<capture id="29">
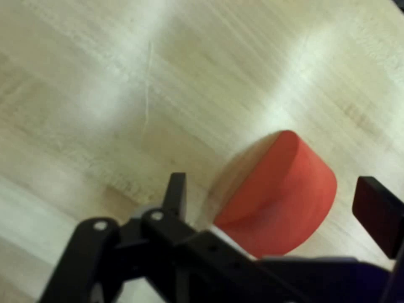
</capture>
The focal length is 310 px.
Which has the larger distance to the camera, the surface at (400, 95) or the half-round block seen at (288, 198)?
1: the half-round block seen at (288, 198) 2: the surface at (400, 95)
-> 2
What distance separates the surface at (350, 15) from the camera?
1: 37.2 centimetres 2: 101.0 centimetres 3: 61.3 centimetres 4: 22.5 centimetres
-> 4
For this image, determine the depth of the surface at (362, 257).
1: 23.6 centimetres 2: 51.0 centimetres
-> 1
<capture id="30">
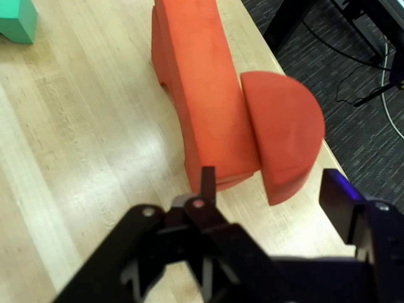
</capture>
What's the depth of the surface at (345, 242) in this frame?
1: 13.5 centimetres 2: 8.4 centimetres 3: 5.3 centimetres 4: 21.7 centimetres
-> 1
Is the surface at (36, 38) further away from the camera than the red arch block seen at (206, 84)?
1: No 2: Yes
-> 2
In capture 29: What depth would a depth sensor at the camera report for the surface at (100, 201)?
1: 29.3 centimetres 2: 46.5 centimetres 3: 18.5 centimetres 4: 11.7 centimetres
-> 3
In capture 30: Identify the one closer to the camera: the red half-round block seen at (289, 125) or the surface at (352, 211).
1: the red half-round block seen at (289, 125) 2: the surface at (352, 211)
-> 2
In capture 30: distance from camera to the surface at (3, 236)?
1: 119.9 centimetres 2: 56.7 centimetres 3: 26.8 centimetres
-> 3
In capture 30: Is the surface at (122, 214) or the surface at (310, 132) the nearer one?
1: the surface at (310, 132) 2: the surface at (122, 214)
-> 1
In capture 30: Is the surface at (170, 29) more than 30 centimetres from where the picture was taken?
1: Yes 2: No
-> 2
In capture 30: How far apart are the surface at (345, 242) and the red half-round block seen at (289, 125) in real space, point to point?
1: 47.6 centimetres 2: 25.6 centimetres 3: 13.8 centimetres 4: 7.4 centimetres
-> 4
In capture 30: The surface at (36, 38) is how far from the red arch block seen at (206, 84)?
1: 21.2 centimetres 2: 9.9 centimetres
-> 1
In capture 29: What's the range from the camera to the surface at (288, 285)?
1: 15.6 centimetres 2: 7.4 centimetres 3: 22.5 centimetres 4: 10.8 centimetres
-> 2
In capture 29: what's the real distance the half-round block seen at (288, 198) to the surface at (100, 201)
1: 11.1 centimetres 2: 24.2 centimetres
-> 1
